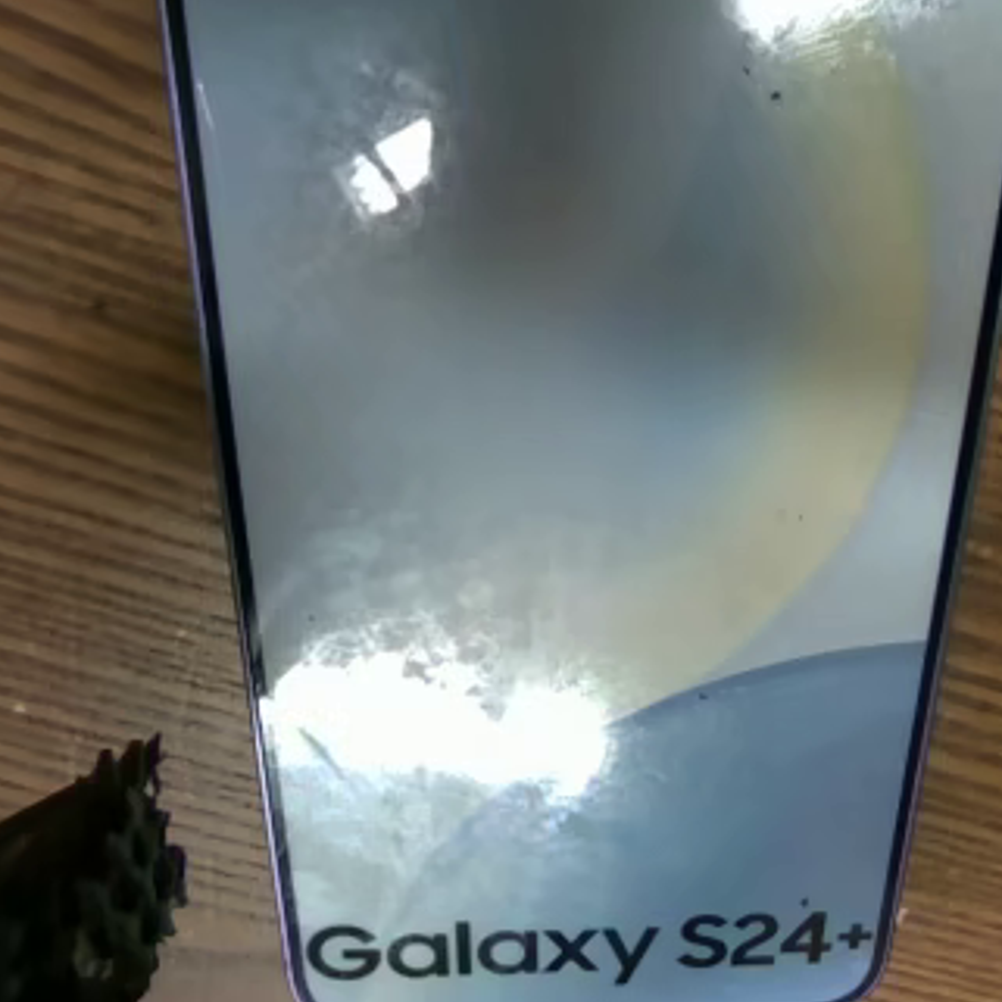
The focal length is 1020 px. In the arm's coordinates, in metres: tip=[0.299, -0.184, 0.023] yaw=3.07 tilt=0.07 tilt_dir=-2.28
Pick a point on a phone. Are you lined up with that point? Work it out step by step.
Phone: pixel (604, 148)
Going straight down, the gripper lands at: (636, 711)
Gap right in the picture ≈ -0.002 m
Gap up in the picture ≈ 0.059 m
Picture right, in the arm's axes = (cos(yaw), sin(yaw)) = (cos(3.07), sin(3.07)) = (-0.997, 0.072)
Picture up, in the arm's axes = (-sin(yaw), cos(yaw)) = (-0.072, -0.997)
Move = gap right × picture right + gap up × picture up = -0.002 × (-0.997, 0.072) + 0.059 × (-0.072, -0.997) = (-0.002, -0.059) m
Goal = tip + move = (0.299, -0.184) + (-0.002, -0.059) = (0.297, -0.243) m
Length of the move = √((-0.002)² + (-0.059)²) = 0.059 m
Lined up (within 0.02 m)? 0.059 ≥ 0.02, so no
